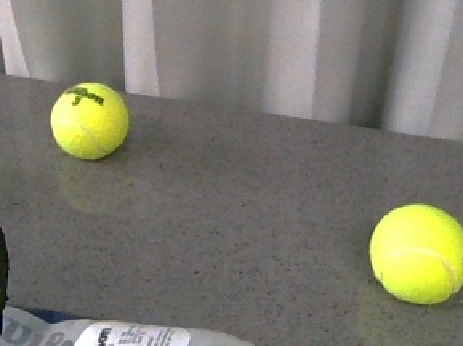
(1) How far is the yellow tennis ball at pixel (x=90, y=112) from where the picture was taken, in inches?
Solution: 21.9 in
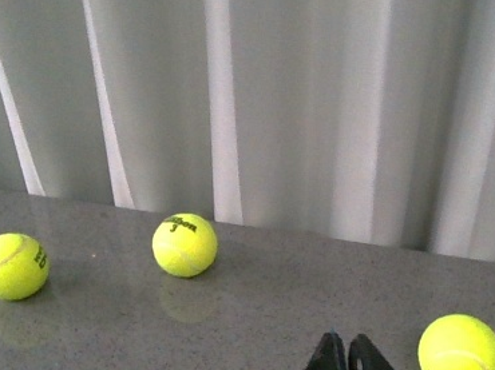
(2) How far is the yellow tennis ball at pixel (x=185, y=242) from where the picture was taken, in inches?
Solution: 21.9 in
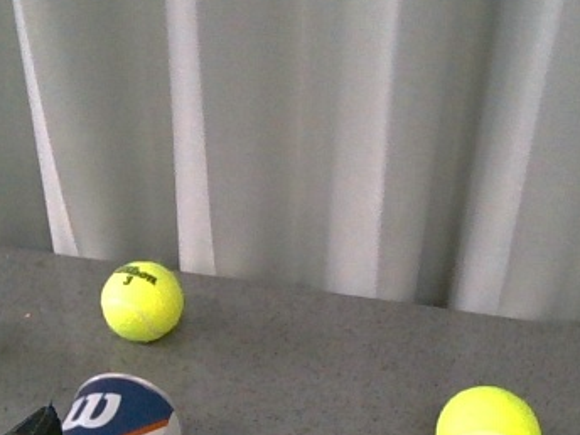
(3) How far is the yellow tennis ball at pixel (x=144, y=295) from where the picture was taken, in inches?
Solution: 22.0 in
